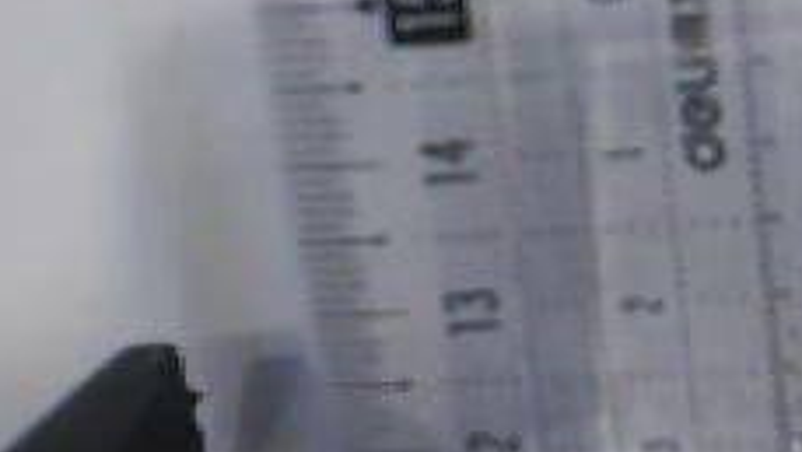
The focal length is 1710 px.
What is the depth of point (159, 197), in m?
0.12
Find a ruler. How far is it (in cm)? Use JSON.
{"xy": [520, 92], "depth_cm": 10.0}
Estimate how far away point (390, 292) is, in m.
0.10
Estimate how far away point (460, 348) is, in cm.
10.6
